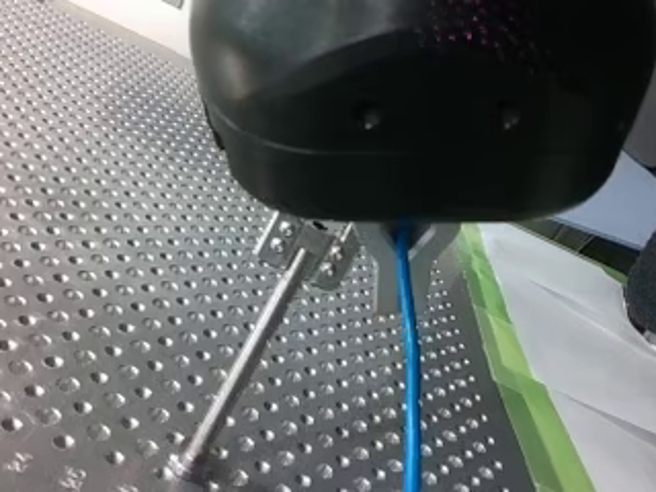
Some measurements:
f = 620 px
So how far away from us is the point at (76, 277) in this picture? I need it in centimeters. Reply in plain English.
The point at (76, 277) sits 33.3cm from the camera.
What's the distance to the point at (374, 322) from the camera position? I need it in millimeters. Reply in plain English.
Relative to the camera, the point at (374, 322) sits at a depth of 432mm.
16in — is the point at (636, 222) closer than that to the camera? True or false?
False.
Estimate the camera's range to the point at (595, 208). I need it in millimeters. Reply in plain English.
The camera is separated from the point at (595, 208) by 992mm.
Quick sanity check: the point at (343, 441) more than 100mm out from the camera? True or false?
True.
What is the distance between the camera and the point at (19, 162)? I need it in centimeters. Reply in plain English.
From the viewpoint of this photo, the point at (19, 162) is 40.5cm away.
